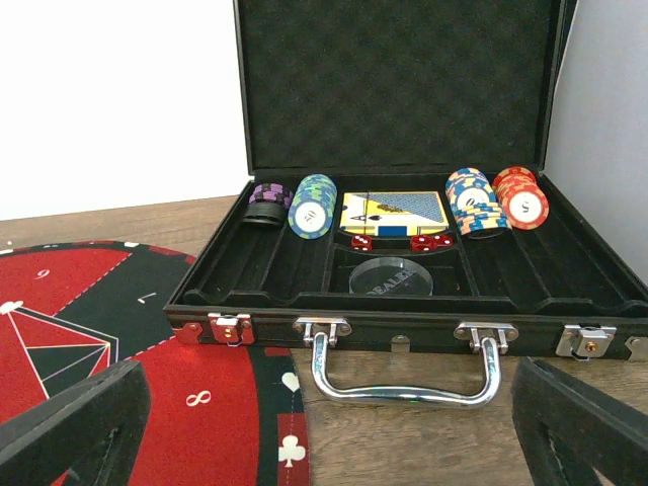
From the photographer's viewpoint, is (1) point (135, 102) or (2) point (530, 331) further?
(1) point (135, 102)

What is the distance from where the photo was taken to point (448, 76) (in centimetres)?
37.2

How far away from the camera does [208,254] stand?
0.305 m

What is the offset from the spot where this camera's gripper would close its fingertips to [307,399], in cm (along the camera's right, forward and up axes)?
(-1.0, 13.0, -5.5)

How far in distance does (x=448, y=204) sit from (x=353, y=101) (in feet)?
0.445

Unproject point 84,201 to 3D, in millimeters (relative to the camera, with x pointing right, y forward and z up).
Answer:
(-294, 484, 51)

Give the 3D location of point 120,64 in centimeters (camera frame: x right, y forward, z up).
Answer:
(-21.2, 41.3, 18.9)

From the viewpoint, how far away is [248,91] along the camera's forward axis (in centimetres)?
39.1

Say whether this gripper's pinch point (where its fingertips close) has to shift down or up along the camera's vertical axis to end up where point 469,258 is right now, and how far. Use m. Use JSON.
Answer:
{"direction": "up", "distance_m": 0.022}

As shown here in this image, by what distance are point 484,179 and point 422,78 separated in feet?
0.371

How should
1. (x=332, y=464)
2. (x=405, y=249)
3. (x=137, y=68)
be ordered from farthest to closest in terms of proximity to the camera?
(x=137, y=68) → (x=405, y=249) → (x=332, y=464)

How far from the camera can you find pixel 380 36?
36.7cm

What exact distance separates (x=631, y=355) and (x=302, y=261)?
8.81 inches

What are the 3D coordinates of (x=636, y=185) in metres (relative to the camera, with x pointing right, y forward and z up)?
(0.264, 0.328, 0.048)

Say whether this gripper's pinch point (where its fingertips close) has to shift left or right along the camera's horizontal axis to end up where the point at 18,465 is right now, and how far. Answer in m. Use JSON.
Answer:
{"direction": "left", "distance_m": 0.046}

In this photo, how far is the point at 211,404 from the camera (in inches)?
8.84

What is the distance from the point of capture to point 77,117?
0.435 metres

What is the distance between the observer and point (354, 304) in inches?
9.49

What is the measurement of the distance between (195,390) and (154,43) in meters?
0.357

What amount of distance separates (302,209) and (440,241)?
12.2 cm

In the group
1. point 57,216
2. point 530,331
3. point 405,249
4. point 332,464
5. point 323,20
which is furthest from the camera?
point 57,216

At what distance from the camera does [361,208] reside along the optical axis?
363mm

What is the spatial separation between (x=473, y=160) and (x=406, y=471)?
305mm

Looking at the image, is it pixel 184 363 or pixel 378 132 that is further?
pixel 378 132

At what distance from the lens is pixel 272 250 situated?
1.080 ft

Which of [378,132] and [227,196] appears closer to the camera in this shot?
[378,132]

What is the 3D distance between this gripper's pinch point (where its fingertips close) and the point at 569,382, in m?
0.051
